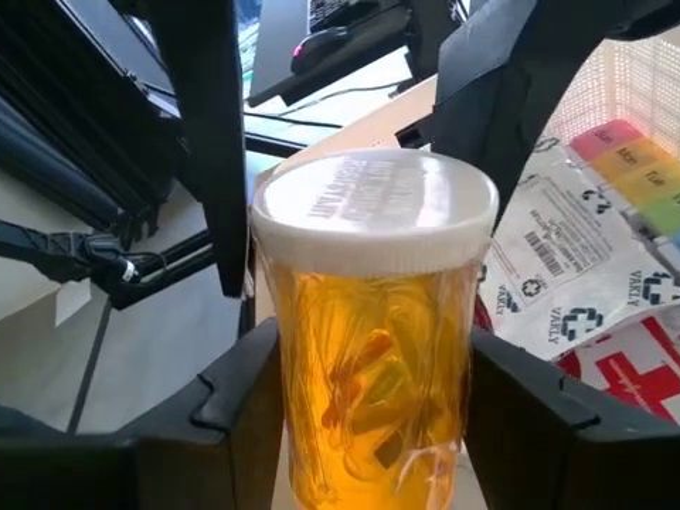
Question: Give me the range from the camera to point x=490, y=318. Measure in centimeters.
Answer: 31.8 centimeters

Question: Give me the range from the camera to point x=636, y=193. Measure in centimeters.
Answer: 33.5 centimeters

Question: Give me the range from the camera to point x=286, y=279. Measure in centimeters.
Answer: 7.3 centimeters

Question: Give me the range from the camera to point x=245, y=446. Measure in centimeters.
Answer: 6.6 centimeters

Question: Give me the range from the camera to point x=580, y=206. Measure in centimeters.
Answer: 32.2 centimeters

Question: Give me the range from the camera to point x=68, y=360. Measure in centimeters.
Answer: 226.0 centimeters

